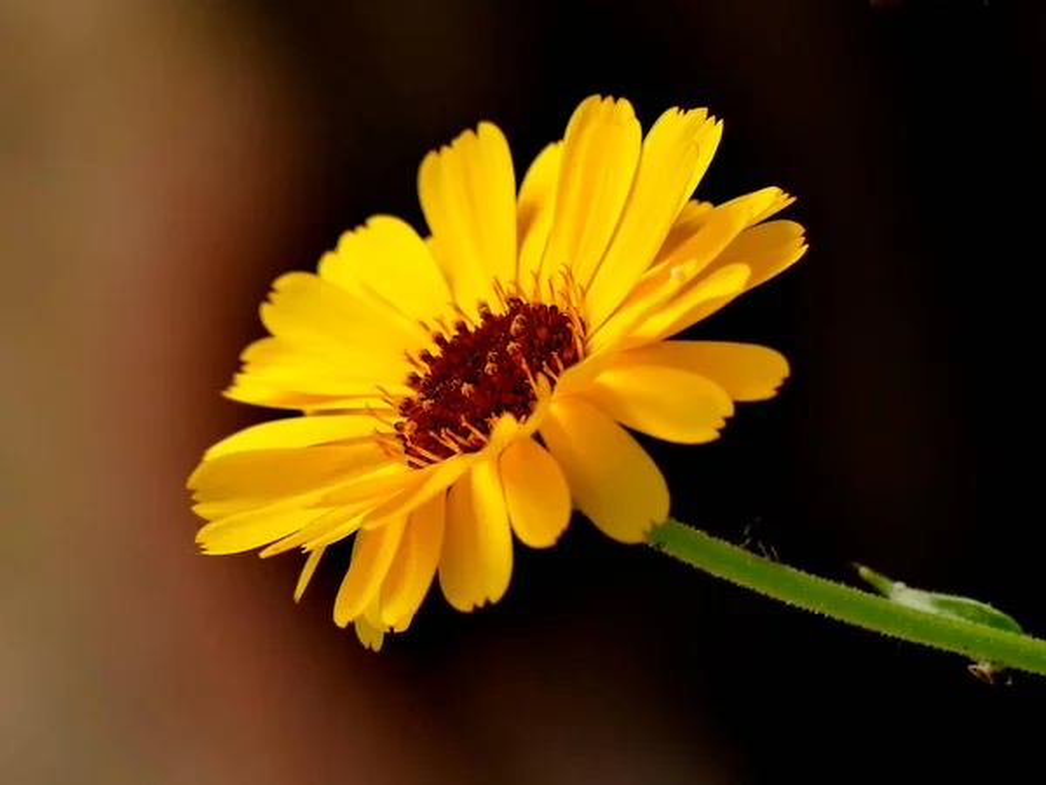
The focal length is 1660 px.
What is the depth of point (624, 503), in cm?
11.0
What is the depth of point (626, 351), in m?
0.117
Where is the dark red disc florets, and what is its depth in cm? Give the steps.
Location: (483, 377)
Endpoints: (401, 442), (563, 311)
Size in pixels = √((563 − 401)² + (442 − 311)²) = 208 px
Actual size ≈ 1.7 cm
Depth = focal length × actual size ÷ size in pixels = 1660 × 1.7 ÷ 208 = 13.6 cm
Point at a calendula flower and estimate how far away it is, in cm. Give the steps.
Location: (497, 363)
Endpoints: (204, 552), (780, 191)
Size in pixels = √((780 − 204)² + (552 − 191)²) = 680 px
Actual size ≈ 5.3 cm
Depth = focal length × actual size ÷ size in pixels = 1660 × 5.3 ÷ 680 = 12.9 cm
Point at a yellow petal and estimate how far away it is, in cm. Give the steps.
Location: (652, 204)
Endpoints: (591, 327), (699, 110)
Size in pixels = √((699 − 591)² + (327 − 110)²) = 242 px
Actual size ≈ 1.8 cm
Depth = focal length × actual size ÷ size in pixels = 1660 × 1.8 ÷ 242 = 12.3 cm
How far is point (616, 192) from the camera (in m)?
0.128
